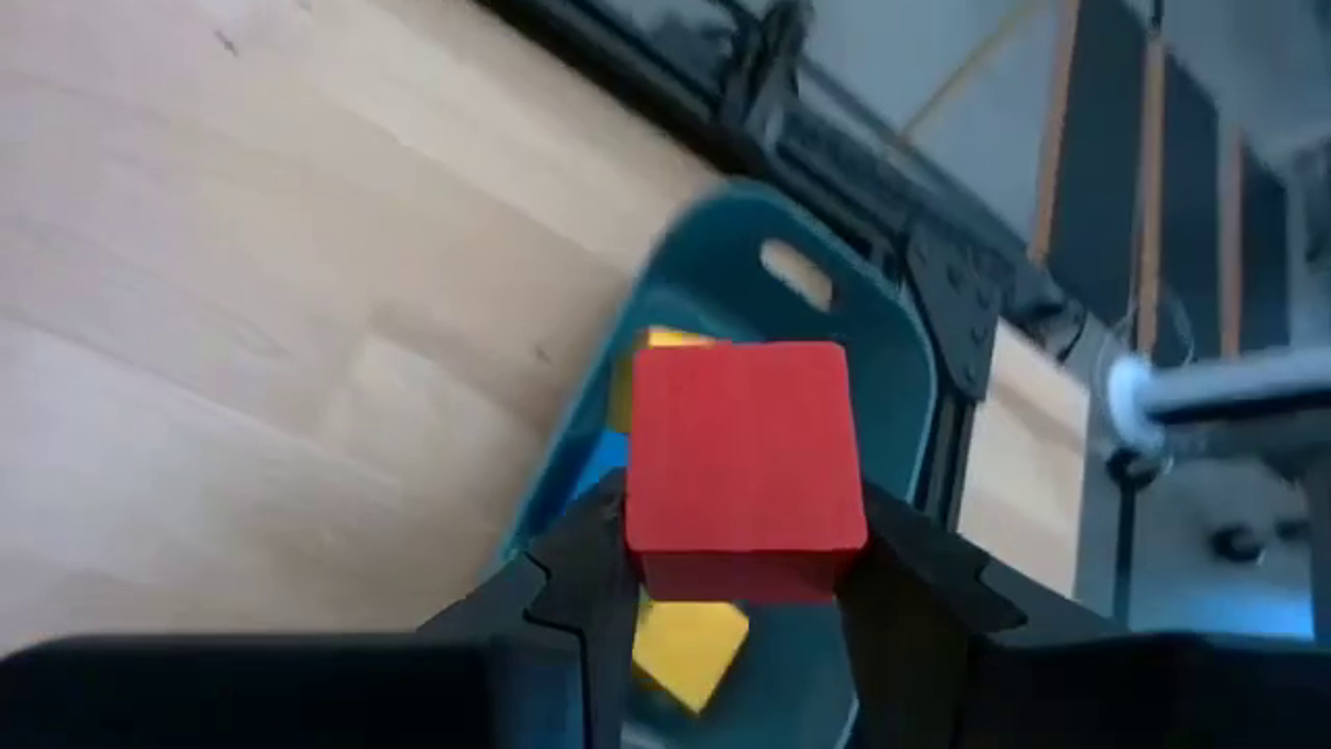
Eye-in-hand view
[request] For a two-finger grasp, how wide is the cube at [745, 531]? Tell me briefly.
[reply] Best guess: 1.1 inches.
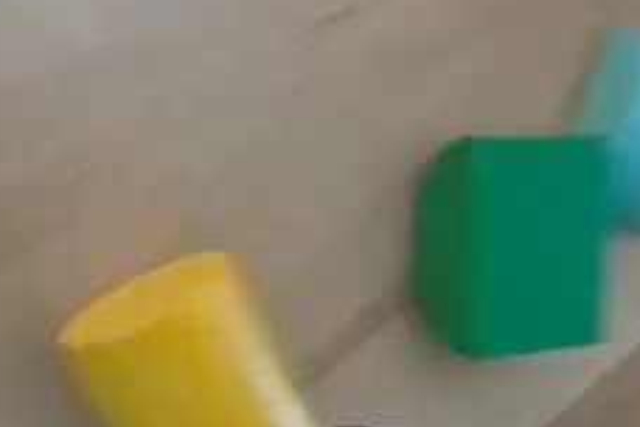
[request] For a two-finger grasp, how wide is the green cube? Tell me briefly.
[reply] Best guess: 1.3 inches.
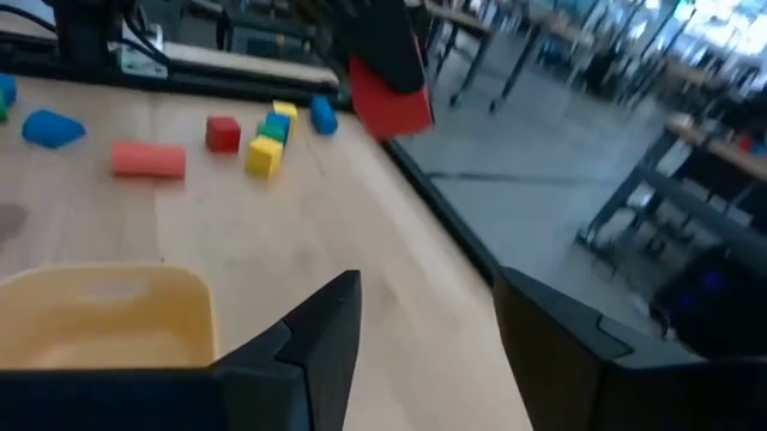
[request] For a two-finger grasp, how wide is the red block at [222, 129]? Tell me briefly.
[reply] Best guess: 1.4 inches.
